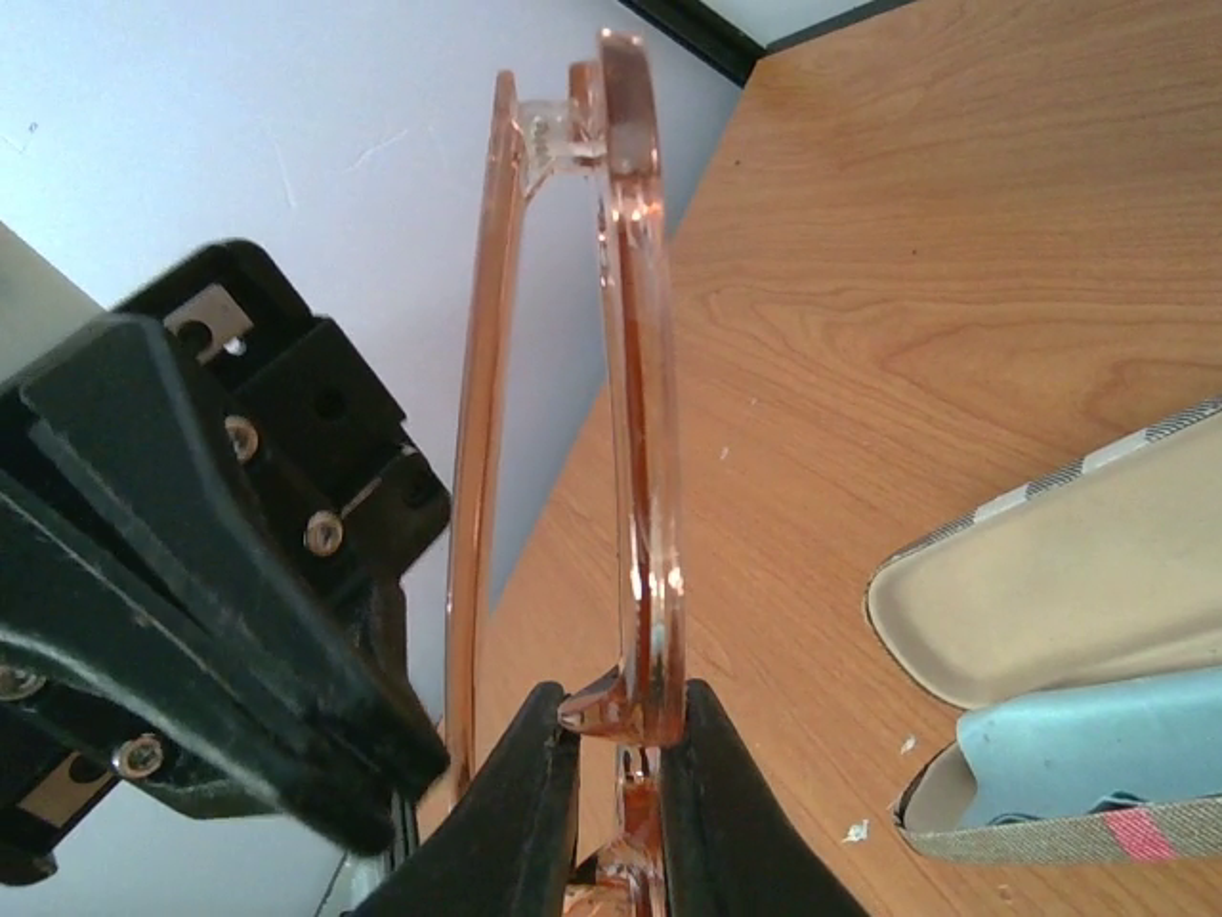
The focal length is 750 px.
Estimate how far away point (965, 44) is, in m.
0.382
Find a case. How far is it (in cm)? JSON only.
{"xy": [1058, 612], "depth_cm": 22.3}
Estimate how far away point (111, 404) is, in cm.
9.7
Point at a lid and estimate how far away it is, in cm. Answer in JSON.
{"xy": [1083, 581], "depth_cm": 21.7}
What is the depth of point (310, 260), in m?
0.617
